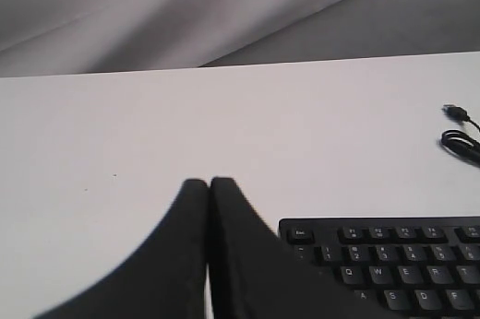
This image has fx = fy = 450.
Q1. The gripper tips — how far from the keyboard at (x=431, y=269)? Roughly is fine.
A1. Around 0.27 metres.

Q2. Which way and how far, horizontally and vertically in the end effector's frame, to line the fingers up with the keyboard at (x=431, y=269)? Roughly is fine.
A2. Right: 0.16 metres; down: 0.15 metres.

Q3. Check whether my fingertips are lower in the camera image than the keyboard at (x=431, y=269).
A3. No.

